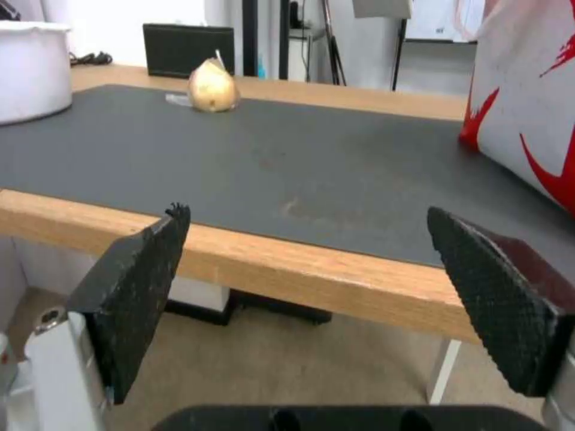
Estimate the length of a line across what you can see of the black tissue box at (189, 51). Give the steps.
Actual span ≈ 22.4 cm
Endpoints: (146, 50), (234, 53)
Span in pixels = √((234 − 146)² + (53 − 50)²) = 88 px
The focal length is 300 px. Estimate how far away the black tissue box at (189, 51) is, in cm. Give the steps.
Distance from the camera = focal length × actual span / span in pixels = 300 × 22.4 / 88 = 76.4 cm
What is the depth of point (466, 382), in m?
1.108
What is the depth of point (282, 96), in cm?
66.1
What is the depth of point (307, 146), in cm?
42.7
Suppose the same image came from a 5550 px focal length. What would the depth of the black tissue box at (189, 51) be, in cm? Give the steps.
Distance from the camera = focal length × actual span / span in pixels = 5550 × 22.4 / 88 = 1412.7 cm
